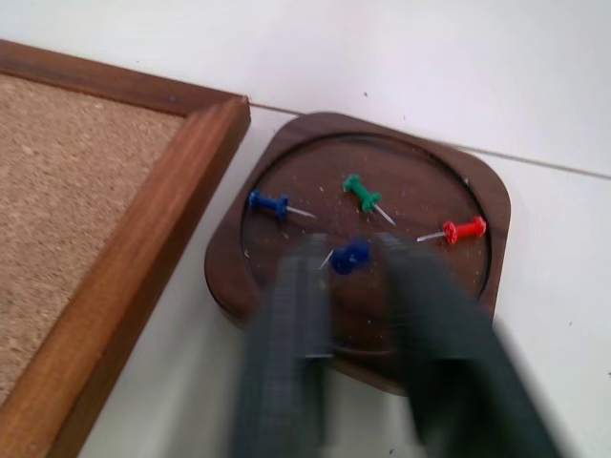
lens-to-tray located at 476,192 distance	5.8 inches
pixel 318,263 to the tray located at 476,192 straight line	3.7 inches
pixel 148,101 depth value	6.4 inches
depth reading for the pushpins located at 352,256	4.5 inches
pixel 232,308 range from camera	4.5 inches
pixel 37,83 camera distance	6.6 inches
